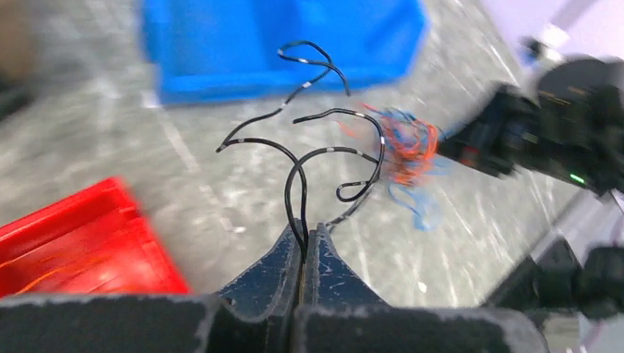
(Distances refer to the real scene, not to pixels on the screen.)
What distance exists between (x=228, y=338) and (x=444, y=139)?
50.0cm

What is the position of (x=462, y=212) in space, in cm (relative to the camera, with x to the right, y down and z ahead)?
(21.7, 5.1, 56.2)

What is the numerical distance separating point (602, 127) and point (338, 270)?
326 mm

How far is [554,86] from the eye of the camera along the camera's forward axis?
321mm

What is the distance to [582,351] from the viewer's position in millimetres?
573

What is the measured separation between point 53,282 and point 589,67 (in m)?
0.483

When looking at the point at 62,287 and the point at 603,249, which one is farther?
the point at 603,249

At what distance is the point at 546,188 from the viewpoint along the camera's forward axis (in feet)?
2.139

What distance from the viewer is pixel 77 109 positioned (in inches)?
15.57

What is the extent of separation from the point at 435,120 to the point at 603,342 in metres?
0.446

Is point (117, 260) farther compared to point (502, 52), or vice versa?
point (502, 52)

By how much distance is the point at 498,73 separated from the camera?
0.677m

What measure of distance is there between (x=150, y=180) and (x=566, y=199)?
0.657 m

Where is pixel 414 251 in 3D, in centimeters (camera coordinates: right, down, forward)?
(13.4, 9.8, 51.1)

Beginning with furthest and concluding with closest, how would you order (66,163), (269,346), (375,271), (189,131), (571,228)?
(571,228) > (375,271) > (189,131) > (66,163) > (269,346)

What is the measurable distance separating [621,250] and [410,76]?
359 mm

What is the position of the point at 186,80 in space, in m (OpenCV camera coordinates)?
(-0.120, -0.092, 0.389)

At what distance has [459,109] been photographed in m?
0.613

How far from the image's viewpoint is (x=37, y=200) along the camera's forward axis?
36.2 centimetres

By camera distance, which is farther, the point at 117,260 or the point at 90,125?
the point at 90,125

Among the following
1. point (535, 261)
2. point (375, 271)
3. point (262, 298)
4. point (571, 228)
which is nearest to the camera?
point (262, 298)

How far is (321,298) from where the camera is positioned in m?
0.078

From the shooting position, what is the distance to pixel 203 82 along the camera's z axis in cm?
39.5
